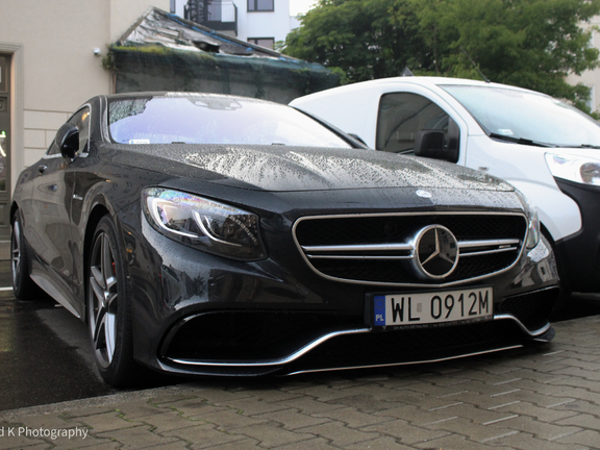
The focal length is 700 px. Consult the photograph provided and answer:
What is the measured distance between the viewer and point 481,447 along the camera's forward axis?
2.11 metres

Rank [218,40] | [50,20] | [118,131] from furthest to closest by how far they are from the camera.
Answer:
[218,40] → [50,20] → [118,131]

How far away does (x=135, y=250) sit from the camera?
2.76m

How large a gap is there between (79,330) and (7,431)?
2176mm

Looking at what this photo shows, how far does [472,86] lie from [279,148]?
9.71 ft

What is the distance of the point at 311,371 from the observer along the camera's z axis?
8.87 feet

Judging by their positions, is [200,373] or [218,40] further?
[218,40]

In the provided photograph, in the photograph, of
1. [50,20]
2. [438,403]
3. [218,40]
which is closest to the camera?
[438,403]

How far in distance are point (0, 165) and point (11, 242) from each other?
7.83 meters

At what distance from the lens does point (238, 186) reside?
2.76 metres

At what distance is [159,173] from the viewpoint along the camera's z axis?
2.92m

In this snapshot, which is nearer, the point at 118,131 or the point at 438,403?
the point at 438,403

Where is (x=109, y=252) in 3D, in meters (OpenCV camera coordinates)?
(-0.84, 0.12, 3.05)

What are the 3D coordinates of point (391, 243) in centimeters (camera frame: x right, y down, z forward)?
(37, 7, 283)

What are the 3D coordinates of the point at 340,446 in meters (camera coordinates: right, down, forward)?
(0.12, 0.68, 2.13)

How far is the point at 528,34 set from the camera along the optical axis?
59.7ft

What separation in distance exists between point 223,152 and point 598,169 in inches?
107

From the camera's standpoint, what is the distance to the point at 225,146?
139 inches

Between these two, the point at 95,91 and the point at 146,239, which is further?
the point at 95,91

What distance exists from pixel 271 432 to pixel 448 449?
564 mm

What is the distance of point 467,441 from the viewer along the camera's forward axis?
2.17 meters

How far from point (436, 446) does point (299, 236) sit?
942mm

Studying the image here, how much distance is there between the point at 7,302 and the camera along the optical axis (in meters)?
5.55
